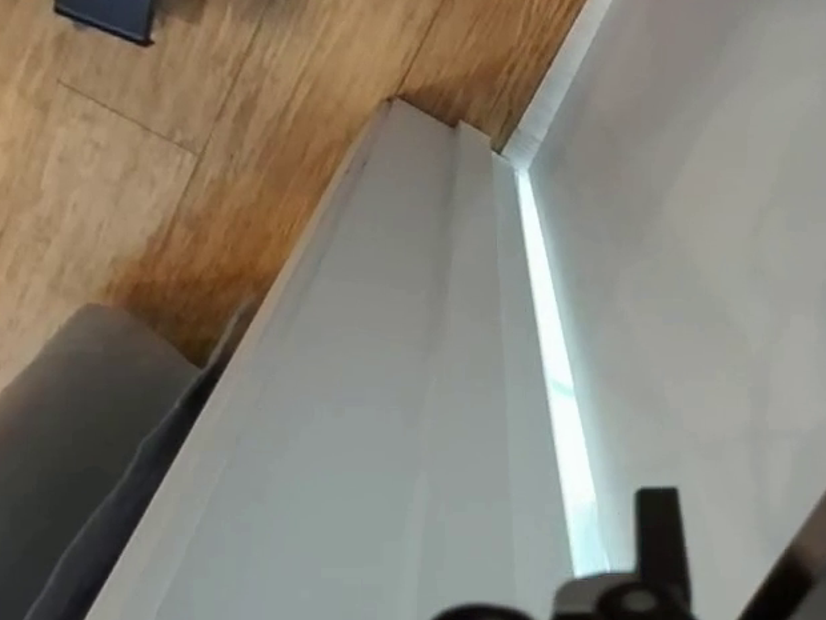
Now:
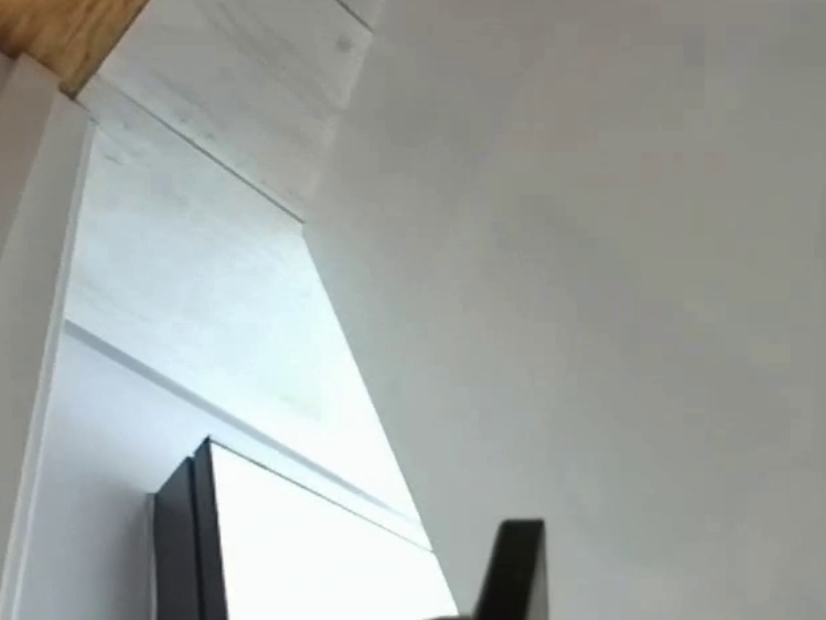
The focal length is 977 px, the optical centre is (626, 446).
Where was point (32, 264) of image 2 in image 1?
[517, 300]
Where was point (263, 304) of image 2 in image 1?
hidden
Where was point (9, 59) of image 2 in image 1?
[452, 128]
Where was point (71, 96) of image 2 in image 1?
[498, 152]
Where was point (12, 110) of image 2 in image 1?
[467, 170]
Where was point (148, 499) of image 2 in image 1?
hidden
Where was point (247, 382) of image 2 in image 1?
hidden
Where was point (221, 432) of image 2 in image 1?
hidden
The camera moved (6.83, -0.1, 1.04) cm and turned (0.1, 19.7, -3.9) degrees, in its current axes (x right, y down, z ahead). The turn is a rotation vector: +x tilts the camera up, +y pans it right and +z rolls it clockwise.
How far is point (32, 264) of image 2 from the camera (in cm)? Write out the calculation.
In image 1: (517, 300)
Lens distortion: small
Without the rotation = (517, 300) rotated by (-0.1, -19.7, 3.9) degrees = (160, 266)
Parallax in x = 160 - 32 = 128 px
Pixels from centre = 160 - 626 = -466 px
Depth = (focal length × move right - pixels from centre × move ahead) / parallax = (977 × 6.83 - (-466) × 1.04) / 128 = (6672.91 - (-484.64)) / 128 = 7157.55 / 128 = 55.9 cm
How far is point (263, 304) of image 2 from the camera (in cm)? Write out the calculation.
In image 1: hidden, so can't triangulate
Depth by eye ≈ 111.4 cm
